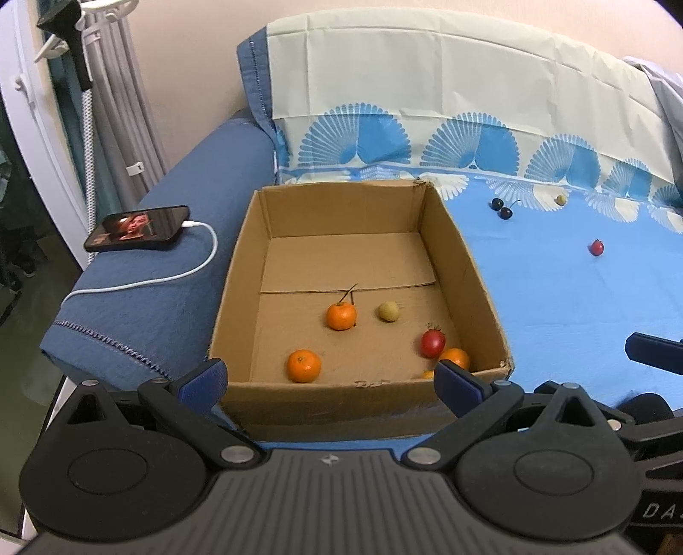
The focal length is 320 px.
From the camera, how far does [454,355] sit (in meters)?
0.333

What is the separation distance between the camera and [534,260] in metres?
0.516

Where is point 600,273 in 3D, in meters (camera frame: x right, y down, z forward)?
(0.543, -0.024, 0.475)

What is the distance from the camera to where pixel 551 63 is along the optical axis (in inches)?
20.16

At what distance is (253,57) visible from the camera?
59.6 cm

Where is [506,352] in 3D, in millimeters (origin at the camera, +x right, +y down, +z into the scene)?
(161, 62, 259)

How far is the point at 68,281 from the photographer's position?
910 millimetres

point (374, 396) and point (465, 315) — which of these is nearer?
point (374, 396)

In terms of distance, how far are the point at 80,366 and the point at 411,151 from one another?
76.2 centimetres

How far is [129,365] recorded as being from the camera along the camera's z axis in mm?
259

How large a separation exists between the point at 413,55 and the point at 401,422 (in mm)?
728

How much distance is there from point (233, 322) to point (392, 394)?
0.189m

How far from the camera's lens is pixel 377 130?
26.95 inches

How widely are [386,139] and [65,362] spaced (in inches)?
29.38

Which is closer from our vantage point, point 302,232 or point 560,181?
point 302,232

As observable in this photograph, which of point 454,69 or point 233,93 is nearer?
point 454,69

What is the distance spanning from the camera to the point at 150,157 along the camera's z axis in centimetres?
87.4
